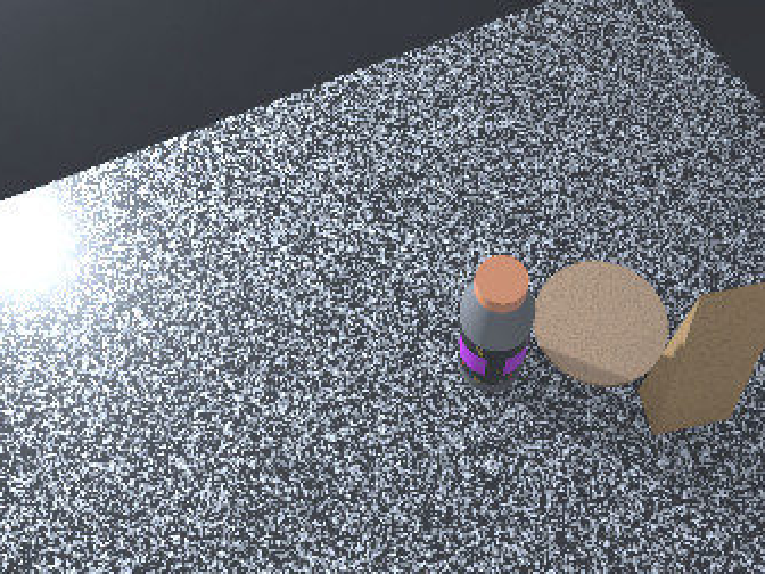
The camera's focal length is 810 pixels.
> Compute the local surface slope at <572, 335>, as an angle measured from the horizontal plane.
0 deg
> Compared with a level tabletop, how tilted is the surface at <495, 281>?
0 deg
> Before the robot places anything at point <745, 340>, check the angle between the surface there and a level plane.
78 deg
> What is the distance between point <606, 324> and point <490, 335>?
0.13 metres
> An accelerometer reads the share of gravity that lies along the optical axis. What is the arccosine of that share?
26 deg
